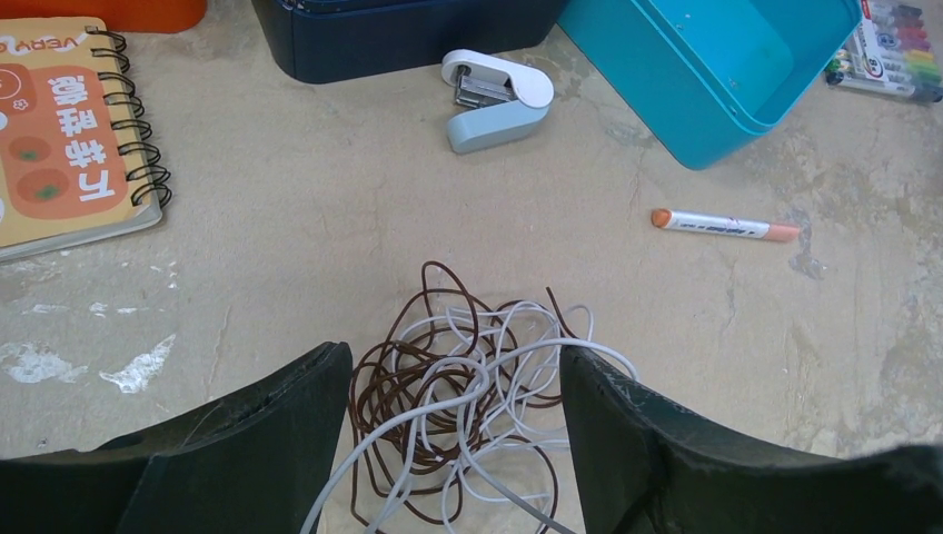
- How far away is the orange tray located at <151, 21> from the hand's fingertips?
1) 9 inches
2) 4 inches
- 1)
- How far away is the stapler from the hand's fingertips?
1) 3 inches
2) 4 inches
3) 13 inches
4) 7 inches
- 4)
- How far away is the navy bin located at <338, 39> from the hand's fingertips?
1) 12 inches
2) 7 inches
- 2)
